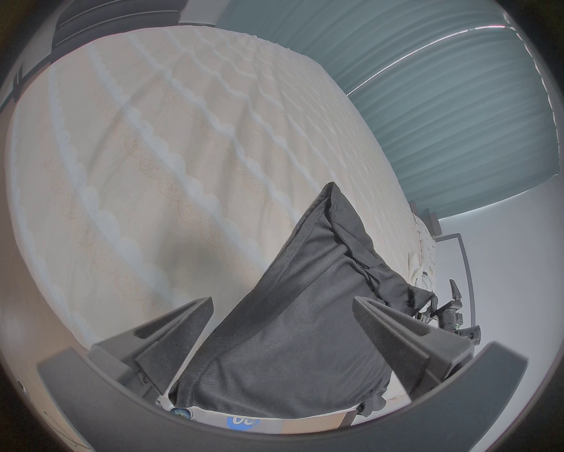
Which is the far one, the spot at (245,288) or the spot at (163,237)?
The spot at (245,288)
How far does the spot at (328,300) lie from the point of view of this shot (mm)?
Around 191 mm
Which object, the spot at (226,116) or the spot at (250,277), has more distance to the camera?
The spot at (226,116)
